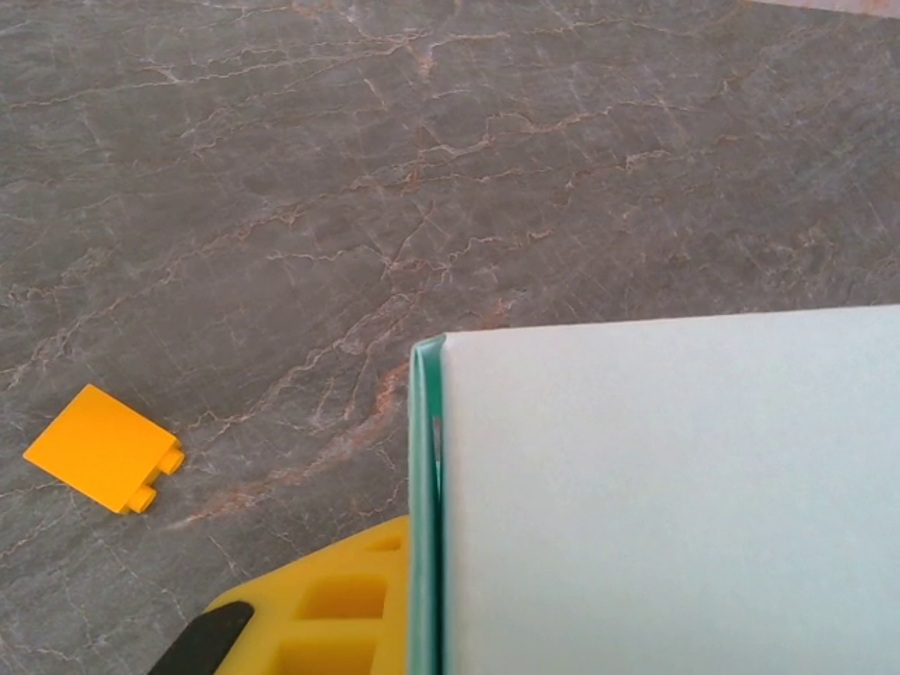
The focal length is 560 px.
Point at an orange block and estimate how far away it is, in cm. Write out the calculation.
Pixel: (101, 450)
Endpoints: (54, 419), (154, 480)
Size in pixels = sqrt((154 - 54)**2 + (480 - 419)**2) = 117 px
True size ~ 4.0 cm
Distance = focal length * true size / size in pixels = 560 * 4.0 / 117 = 19.1 cm
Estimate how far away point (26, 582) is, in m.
0.191
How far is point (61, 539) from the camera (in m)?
0.197
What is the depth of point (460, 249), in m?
0.287
